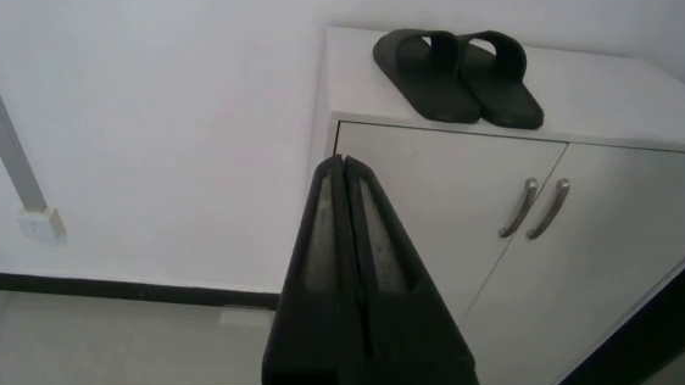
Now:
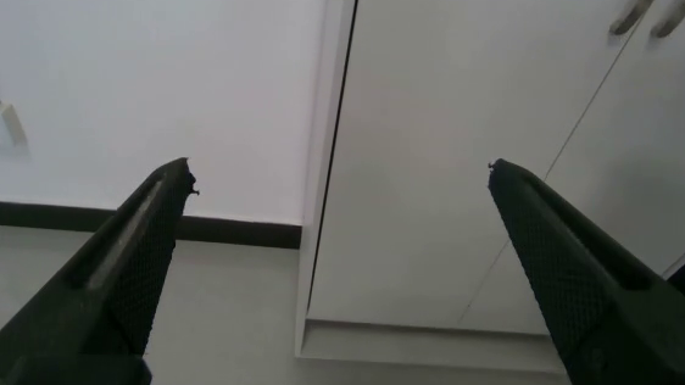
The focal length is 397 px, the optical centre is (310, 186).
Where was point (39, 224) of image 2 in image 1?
[74, 292]
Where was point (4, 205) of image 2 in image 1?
[45, 278]
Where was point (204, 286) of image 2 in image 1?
[213, 344]
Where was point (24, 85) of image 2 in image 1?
[66, 196]
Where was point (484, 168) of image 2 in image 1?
hidden
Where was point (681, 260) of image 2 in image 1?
[577, 348]
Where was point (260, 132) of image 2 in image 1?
[258, 227]
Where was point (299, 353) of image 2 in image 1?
out of view
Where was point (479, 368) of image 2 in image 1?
out of view
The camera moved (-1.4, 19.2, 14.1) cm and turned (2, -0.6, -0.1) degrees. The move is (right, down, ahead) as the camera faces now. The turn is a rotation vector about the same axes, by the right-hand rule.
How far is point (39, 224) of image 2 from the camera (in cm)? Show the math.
Match in image 1: (74, 292)
Lens distortion: small
Corrected for the turn = (74, 292) rotated by (-2, 0.6, 0.1) degrees = (77, 306)
Disparity in y = 306 - 224 = 82 px
Pixels from centre = 306 - 186 = 120 px
Depth = (focal length * move down - pixels from centre * move ahead) / disparity = (397 * 19.2 - 120 * 14.1) / 82 = (7622.4 - 1692) / 82 = 5930.4 / 82 = 72.3 cm
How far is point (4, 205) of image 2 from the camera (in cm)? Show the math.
Match in image 1: (45, 278)
Lens distortion: small
Corrected for the turn = (45, 278) rotated by (-2, 0.6, 0.1) degrees = (49, 292)
Disparity in y = 292 - 205 = 87 px
Pixels from centre = 292 - 186 = 106 px
Depth = (focal length * move down - pixels from centre * move ahead) / disparity = (397 * 19.2 - 106 * 14.1) / 87 = (7622.4 - 1494.6) / 87 = 6127.8 / 87 = 70.4 cm
